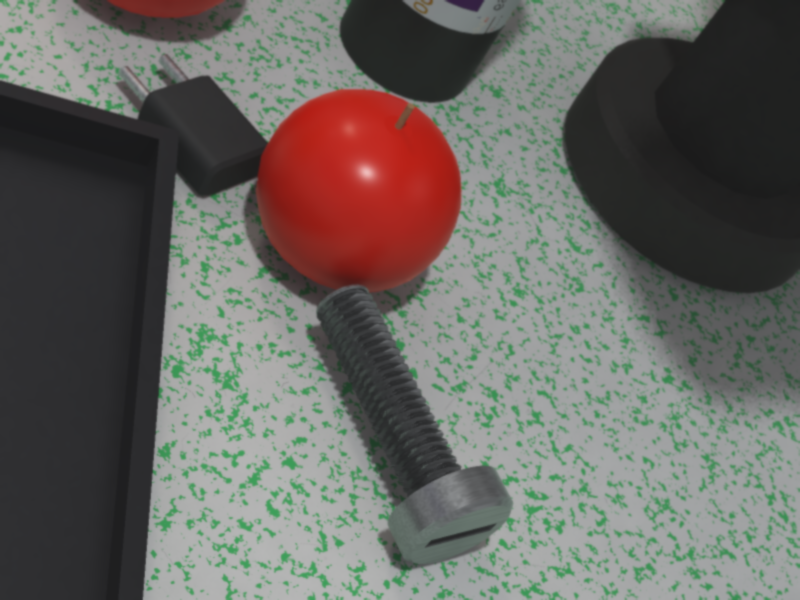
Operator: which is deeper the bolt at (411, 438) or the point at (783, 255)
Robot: It would be the point at (783, 255).
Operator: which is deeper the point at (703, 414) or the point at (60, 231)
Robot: It would be the point at (703, 414).
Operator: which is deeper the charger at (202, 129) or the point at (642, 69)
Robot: It would be the point at (642, 69).
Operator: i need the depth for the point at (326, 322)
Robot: Depth: 19.3 inches.
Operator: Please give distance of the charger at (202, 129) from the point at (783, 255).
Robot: I get 9.6 inches.
